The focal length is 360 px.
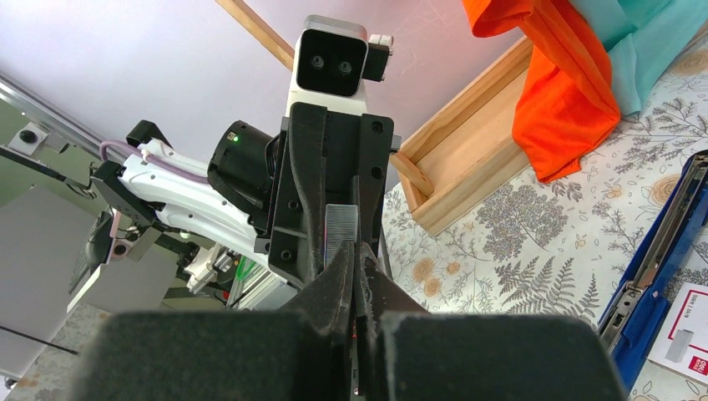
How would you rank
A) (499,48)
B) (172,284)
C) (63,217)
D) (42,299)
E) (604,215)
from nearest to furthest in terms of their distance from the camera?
(604,215) < (499,48) < (42,299) < (63,217) < (172,284)

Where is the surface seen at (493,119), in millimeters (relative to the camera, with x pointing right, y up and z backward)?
(234, 145, -617)

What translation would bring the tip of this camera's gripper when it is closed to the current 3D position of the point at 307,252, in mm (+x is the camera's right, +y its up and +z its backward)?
(-25, -7, -40)

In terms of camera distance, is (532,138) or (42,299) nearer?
(532,138)

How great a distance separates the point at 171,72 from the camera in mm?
645

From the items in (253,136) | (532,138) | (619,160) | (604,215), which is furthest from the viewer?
(532,138)

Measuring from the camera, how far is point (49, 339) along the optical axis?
5.186 feet

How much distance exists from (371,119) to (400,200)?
48.0 centimetres

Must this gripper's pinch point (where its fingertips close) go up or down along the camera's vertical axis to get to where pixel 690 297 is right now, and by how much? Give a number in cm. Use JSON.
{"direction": "down", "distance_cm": 5.2}

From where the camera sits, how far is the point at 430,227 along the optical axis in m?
0.546

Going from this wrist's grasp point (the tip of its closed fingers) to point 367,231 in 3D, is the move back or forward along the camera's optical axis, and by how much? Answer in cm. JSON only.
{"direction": "forward", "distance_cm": 2.2}

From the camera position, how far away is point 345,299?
3.38 inches

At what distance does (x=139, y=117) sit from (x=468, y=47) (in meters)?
0.633

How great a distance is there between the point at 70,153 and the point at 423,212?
79.5cm

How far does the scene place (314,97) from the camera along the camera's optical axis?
9.48 inches

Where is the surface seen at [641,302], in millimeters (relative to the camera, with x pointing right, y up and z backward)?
(220, -75, -277)

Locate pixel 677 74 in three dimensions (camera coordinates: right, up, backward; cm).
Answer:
(36.7, 14.9, -41.0)

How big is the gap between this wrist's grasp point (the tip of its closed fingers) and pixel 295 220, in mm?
76

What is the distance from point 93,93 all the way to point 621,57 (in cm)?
83.3

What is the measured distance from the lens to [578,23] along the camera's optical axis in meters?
0.398

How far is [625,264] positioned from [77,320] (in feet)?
7.257

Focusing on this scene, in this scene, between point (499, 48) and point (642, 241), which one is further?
point (499, 48)

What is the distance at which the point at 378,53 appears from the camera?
22.7 centimetres

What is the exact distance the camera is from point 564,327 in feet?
0.109

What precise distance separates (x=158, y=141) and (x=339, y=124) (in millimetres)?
290

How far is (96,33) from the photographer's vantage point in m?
0.604
